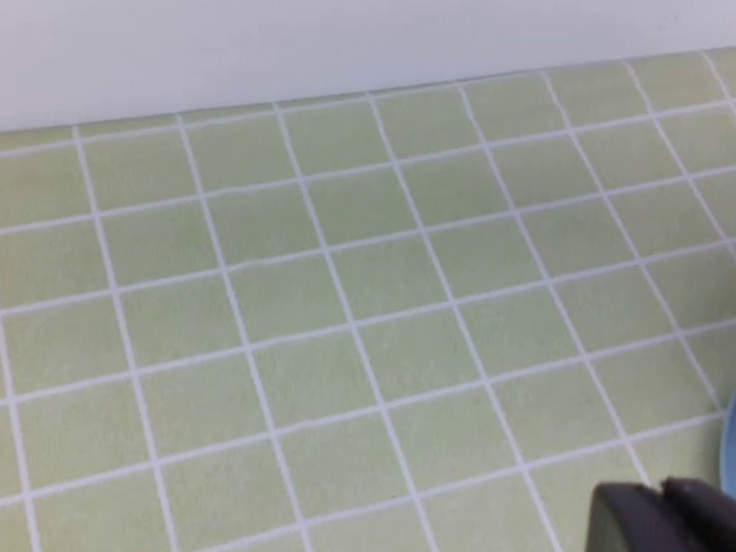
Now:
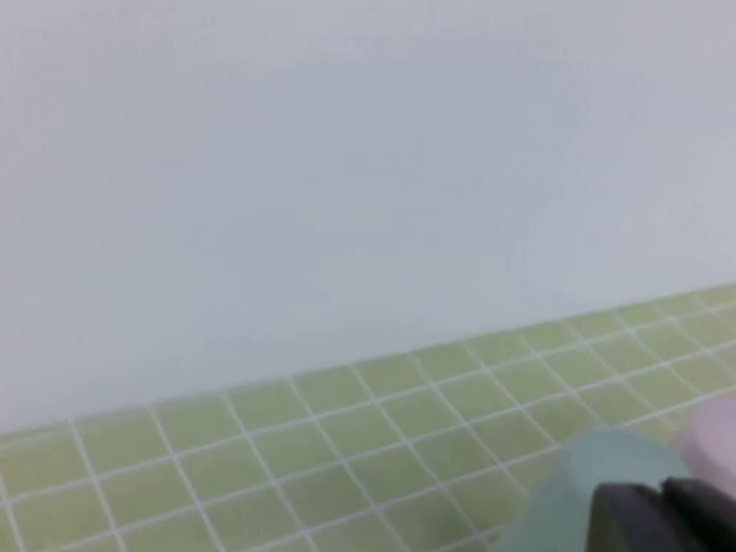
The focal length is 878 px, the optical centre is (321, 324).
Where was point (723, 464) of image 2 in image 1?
out of view
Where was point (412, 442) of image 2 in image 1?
[690, 180]
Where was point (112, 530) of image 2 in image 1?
[322, 250]
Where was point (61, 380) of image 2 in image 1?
[272, 58]
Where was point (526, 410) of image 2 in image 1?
out of view
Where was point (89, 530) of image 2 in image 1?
[296, 247]
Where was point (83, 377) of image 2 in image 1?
[297, 57]
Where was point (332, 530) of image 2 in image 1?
[581, 284]
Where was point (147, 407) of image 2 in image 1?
[365, 100]
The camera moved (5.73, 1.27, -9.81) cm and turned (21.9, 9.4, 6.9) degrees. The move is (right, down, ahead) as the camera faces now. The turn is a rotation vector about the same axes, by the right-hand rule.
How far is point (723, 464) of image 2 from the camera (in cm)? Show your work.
In image 1: out of view, so can't triangulate
Depth by eye ≈ 38.9 cm
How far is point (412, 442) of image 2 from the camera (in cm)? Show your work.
In image 1: (690, 180)
Lens distortion: small
Corrected for the turn = (690, 180) rotated by (-21.9, -9.4, -6.9) degrees = (531, 485)
Parallax in x = 531 - 412 = 119 px
Pixels from centre = 531 - 321 = 210 px
Depth = (focal length · move right - pixels from centre · move ahead) / parallax = (878 · 5.73 - 210 · (-9.81)) / 119 = (5030.94 - (-2060.1)) / 119 = 7091.04 / 119 = 59.6 cm
